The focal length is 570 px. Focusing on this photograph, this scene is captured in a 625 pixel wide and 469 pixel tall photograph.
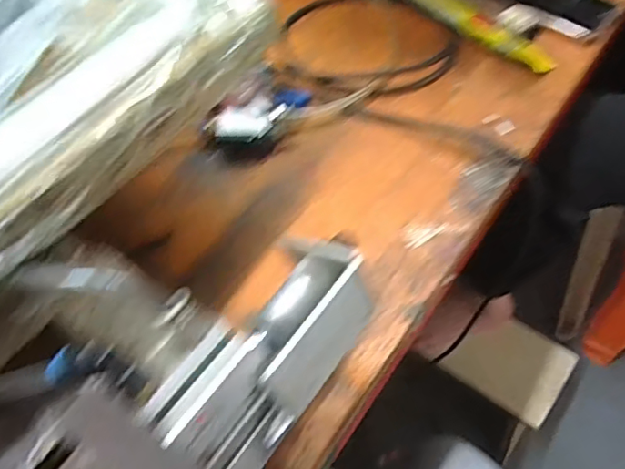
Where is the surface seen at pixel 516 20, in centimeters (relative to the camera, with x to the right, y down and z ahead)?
(17.1, -17.8, 46.6)

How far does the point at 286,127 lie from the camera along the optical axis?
0.445 meters

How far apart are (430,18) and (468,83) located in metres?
0.088

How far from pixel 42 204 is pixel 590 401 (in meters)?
0.981

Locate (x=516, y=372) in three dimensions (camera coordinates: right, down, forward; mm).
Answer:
(318, 214, 854)

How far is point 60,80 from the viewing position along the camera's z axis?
284 mm

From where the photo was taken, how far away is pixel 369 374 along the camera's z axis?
33.5 centimetres

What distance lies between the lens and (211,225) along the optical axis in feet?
1.321

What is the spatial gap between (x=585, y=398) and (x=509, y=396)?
0.226 meters

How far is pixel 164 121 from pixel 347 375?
17.3cm

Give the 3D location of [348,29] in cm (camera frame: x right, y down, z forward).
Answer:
(3.5, -18.8, 52.9)

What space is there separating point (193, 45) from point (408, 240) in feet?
0.603

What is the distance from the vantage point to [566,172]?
59.1cm

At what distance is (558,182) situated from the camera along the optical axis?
1.931 ft

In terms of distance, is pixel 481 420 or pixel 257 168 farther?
pixel 481 420

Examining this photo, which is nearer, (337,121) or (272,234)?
(272,234)

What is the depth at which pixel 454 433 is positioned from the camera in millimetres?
941

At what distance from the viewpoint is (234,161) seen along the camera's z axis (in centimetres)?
44.1

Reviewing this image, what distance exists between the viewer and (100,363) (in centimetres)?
22.8

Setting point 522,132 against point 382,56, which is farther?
point 382,56

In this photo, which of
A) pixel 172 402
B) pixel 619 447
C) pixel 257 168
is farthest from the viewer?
pixel 619 447

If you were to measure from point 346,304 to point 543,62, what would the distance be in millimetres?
340

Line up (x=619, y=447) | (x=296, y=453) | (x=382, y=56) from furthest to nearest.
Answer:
(x=619, y=447)
(x=382, y=56)
(x=296, y=453)
